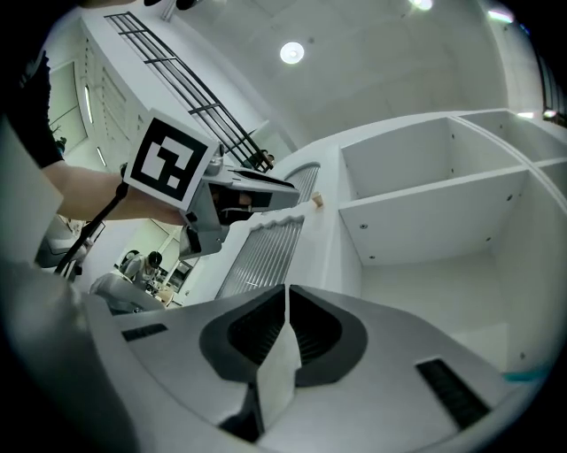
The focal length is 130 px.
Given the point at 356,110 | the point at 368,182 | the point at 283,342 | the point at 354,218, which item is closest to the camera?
the point at 283,342

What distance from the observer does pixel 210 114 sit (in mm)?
1733

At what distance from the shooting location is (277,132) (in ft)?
10.64

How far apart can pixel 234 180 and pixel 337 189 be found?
201mm

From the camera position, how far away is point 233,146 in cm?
217.4

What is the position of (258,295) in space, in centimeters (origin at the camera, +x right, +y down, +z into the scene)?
(-1.9, 5.1, 8.9)

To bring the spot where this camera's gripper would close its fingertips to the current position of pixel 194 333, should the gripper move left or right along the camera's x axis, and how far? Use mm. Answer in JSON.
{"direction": "left", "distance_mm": 32}

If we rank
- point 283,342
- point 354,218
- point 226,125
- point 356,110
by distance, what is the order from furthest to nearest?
1. point 356,110
2. point 226,125
3. point 354,218
4. point 283,342

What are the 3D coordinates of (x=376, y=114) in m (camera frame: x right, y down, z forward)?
(2.438, -2.917, 2.561)

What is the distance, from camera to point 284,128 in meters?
3.19

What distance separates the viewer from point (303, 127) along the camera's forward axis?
344.4 cm

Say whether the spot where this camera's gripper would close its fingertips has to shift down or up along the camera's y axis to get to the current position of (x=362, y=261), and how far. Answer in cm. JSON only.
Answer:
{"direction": "down", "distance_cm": 5.0}

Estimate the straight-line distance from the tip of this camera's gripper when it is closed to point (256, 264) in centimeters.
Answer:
16.2

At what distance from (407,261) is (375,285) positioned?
0.347 feet

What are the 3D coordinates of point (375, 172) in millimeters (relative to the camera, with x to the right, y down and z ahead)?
(334, -191, 423)

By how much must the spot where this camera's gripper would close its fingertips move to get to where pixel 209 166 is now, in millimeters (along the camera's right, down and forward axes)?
(-63, -106, 4)

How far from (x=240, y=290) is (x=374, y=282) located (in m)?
0.33

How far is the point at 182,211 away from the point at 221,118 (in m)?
2.81

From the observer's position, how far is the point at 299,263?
0.18 metres

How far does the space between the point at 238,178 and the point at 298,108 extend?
14.170 feet

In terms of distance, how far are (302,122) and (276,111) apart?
0.86 m

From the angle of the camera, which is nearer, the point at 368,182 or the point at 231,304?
the point at 231,304

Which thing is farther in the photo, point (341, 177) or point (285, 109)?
point (285, 109)

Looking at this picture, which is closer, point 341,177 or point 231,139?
point 341,177

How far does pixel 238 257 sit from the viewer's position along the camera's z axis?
0.31 meters

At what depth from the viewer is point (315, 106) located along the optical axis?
115.02 inches

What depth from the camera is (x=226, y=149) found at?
204.0 cm
